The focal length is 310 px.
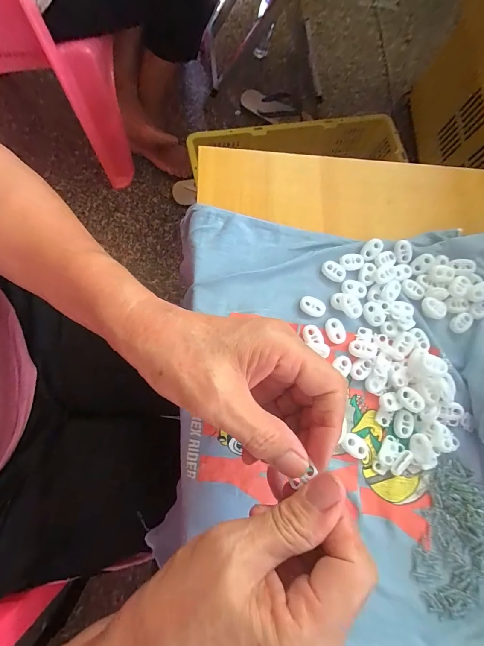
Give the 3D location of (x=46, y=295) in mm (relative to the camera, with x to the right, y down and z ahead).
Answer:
(-146, -21, 231)

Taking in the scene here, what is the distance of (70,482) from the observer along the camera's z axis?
34.3 centimetres

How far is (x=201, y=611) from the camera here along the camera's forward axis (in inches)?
5.12

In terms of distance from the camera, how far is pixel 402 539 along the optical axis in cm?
24.1

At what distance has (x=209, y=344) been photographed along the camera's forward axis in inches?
6.32

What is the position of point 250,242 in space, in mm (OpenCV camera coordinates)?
(8, -74, 282)

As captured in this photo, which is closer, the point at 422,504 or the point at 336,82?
the point at 422,504

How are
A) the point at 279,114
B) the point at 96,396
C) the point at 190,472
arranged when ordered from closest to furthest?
the point at 190,472 < the point at 96,396 < the point at 279,114

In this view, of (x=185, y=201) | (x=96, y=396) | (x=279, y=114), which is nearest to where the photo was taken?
(x=96, y=396)

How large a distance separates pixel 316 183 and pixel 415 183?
100 mm

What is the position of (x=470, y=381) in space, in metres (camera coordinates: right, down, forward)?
(0.196, 0.050, 0.265)

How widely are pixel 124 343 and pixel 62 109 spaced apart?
1024 mm

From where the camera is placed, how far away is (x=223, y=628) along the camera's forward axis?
0.127 metres

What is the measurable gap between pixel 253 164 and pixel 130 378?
28.9 centimetres

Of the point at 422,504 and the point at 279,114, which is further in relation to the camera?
the point at 279,114

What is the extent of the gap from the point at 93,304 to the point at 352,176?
0.900 ft

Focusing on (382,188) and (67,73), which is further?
(67,73)

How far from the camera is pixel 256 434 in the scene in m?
0.155

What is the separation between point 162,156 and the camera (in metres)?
0.844

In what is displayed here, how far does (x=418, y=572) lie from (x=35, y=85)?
123.1 cm

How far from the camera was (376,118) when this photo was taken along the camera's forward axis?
2.251ft

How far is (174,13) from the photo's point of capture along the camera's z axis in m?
0.571

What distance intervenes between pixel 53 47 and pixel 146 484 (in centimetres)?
69.8
